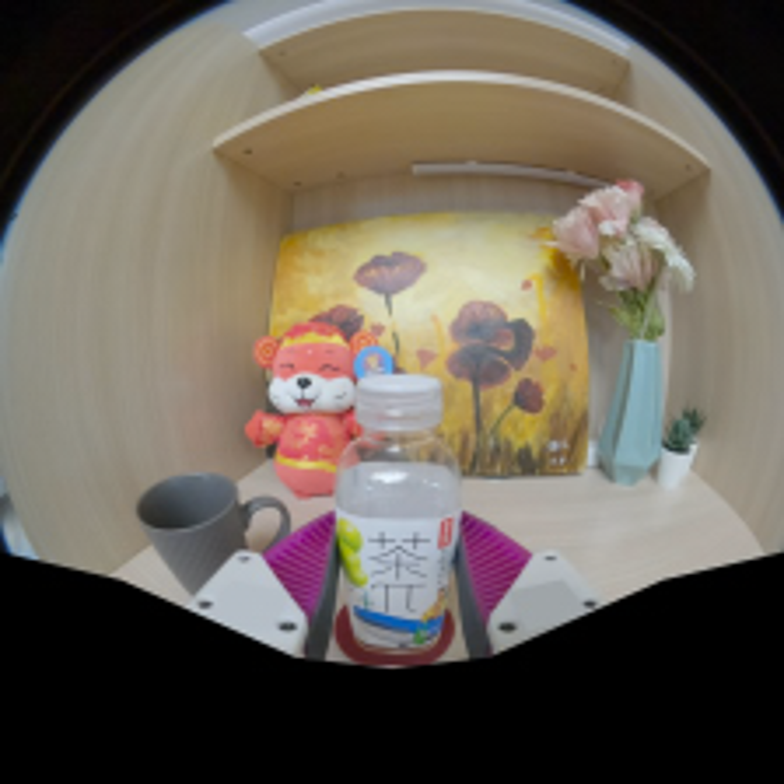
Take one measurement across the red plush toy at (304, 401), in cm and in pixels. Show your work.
Physical size: about 21.1 cm
Endpoints: (288, 486), (319, 324)
Size in the image = sqrt((319 - 288)^2 + (486 - 324)^2) = 165 px
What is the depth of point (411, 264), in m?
0.428
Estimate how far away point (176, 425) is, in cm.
30.0
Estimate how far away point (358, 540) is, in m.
0.111
